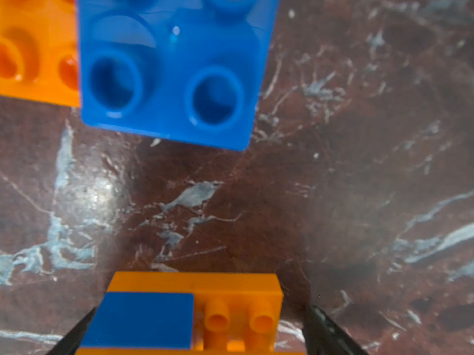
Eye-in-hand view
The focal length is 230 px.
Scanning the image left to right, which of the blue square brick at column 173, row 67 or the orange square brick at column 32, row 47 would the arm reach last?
The blue square brick.

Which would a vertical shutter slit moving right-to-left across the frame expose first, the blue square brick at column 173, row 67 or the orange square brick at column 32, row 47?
The blue square brick.

